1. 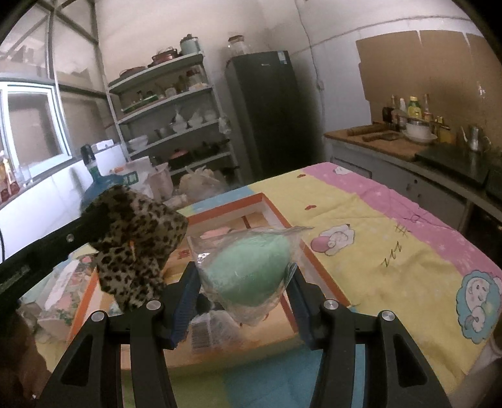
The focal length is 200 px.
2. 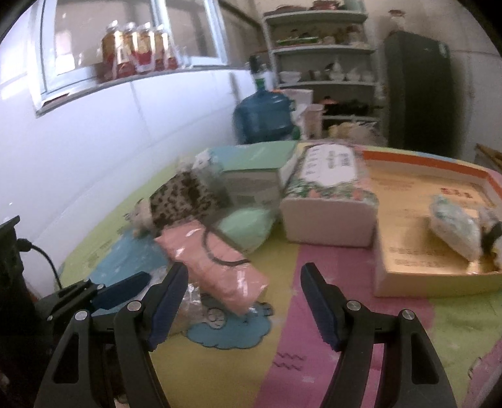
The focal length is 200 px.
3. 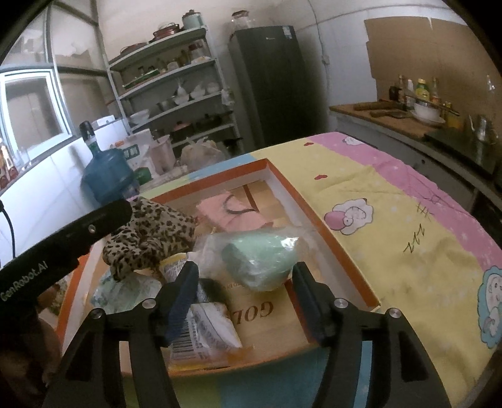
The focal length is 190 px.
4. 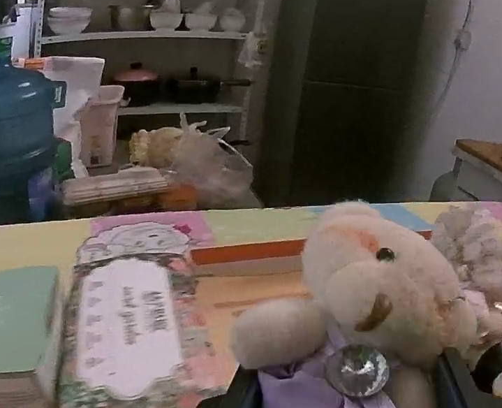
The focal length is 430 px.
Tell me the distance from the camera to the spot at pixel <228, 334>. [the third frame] 9.4 cm
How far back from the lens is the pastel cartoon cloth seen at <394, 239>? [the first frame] 19.6 cm
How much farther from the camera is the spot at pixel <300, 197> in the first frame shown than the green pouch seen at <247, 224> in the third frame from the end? 16.4 cm
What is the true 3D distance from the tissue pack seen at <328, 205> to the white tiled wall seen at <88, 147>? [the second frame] 43.3 cm
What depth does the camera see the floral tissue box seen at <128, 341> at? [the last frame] 20.6 cm
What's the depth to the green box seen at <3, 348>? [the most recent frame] 18.0 cm
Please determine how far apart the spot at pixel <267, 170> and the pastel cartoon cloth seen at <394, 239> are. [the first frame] 173.7 cm
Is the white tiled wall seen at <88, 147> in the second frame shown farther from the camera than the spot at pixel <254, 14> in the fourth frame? no
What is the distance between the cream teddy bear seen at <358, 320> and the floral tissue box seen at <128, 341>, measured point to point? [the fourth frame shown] 14.6 cm
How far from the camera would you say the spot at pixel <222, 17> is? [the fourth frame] 181.9 cm
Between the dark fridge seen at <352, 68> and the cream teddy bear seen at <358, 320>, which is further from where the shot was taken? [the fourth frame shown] the dark fridge
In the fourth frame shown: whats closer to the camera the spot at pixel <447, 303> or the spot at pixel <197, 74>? the spot at pixel <447, 303>
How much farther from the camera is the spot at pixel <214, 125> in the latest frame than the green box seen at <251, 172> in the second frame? 186.5 cm
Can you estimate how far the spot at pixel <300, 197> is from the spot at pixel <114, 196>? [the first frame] 29.0 cm
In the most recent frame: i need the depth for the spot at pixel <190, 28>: 179.5 cm
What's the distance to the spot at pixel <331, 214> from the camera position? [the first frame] 27.5 cm
